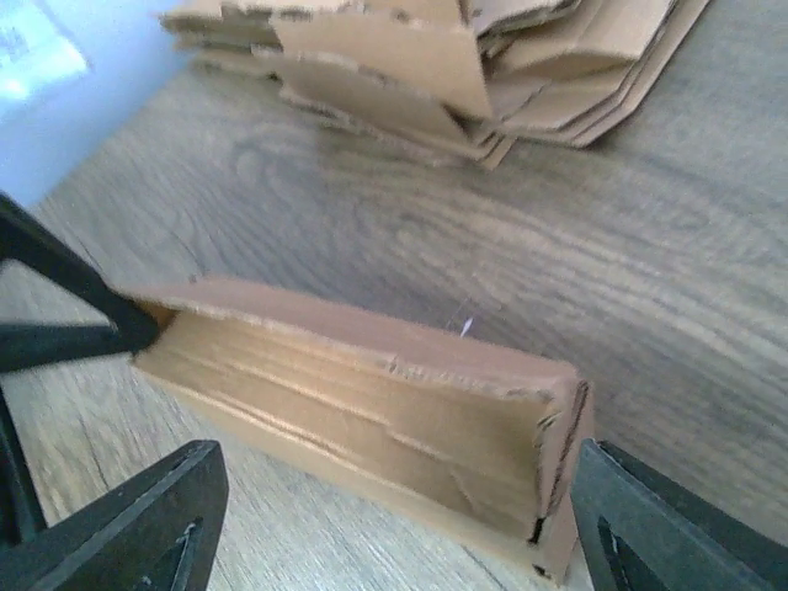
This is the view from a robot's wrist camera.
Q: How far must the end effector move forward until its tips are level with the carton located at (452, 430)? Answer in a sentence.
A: Along the tool axis, the carton located at (452, 430) sits beyond the tool tip by 4.2 cm.
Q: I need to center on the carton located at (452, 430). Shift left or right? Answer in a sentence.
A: To line up with the carton located at (452, 430), the gripper must shift right.
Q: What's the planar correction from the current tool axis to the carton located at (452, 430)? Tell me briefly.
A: Move 1.6 cm right and 2.6 cm down.
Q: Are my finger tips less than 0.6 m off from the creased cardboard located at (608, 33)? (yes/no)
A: Yes
